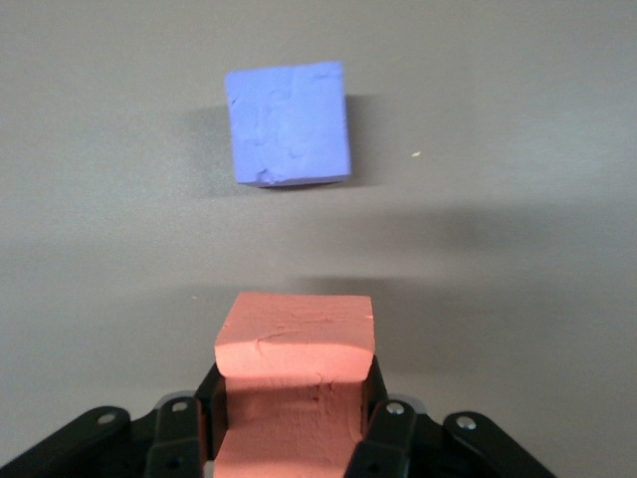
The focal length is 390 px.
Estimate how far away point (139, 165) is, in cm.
26.6
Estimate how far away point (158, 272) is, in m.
0.274
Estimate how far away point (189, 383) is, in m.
0.282
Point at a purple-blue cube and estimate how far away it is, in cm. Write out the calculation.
Position in the image: (288, 124)
Opposite edges: (231, 131), (345, 120)
Size in pixels = sqrt((345 - 231)^2 + (131 - 120)^2) = 115 px
Physical size: about 6.1 cm
Depth = focal length * physical size / size in pixels = 390 * 6.1 / 115 = 20.7 cm
